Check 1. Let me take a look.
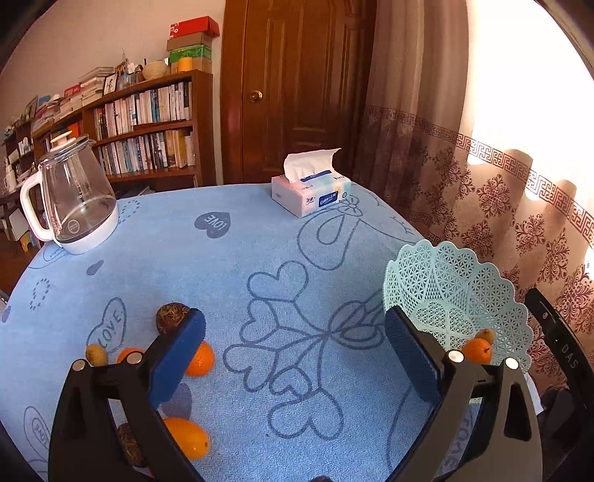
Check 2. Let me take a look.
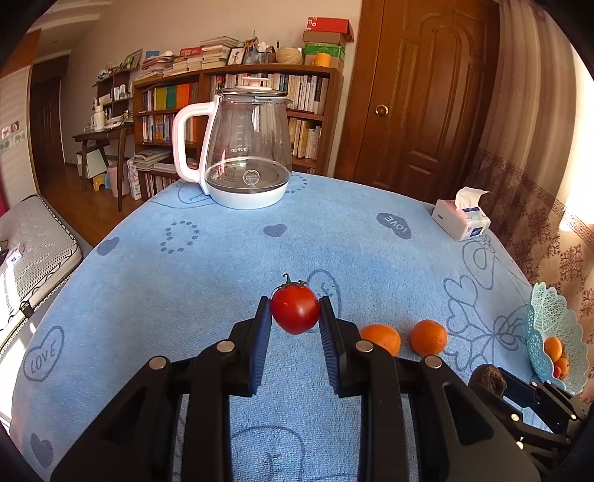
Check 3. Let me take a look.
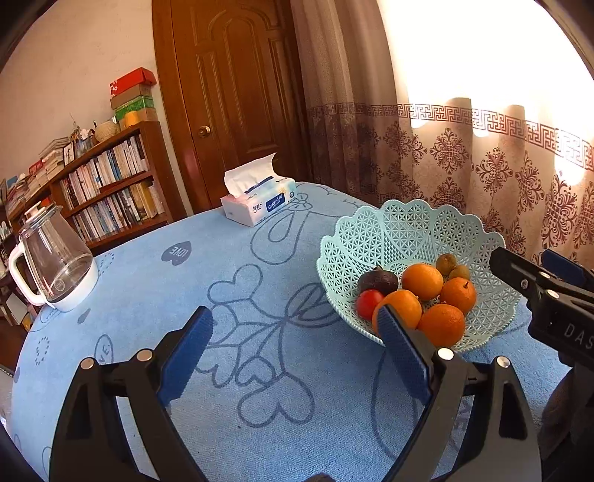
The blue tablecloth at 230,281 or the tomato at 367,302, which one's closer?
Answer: tomato
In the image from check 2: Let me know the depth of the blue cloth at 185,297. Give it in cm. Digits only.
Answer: 20.5
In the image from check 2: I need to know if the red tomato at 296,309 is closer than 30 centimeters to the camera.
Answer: yes
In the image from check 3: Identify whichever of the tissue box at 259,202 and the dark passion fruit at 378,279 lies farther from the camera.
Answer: tissue box
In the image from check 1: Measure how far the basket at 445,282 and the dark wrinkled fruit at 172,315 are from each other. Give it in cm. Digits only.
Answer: 33.4
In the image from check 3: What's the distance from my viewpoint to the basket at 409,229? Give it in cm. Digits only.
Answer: 27.5
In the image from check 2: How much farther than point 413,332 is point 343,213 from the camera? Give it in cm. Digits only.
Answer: 19.1
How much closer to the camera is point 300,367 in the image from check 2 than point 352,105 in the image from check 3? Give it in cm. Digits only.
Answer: 61.6
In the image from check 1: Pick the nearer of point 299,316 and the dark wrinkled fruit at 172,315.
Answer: dark wrinkled fruit at 172,315
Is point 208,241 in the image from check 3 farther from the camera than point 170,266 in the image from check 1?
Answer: yes
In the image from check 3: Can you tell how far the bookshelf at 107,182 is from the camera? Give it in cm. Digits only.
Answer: 94.1
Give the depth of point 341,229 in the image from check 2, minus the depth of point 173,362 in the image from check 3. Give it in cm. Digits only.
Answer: 26.9
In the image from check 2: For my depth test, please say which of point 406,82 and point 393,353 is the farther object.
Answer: point 406,82
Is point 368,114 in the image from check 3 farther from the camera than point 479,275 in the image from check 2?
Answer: yes
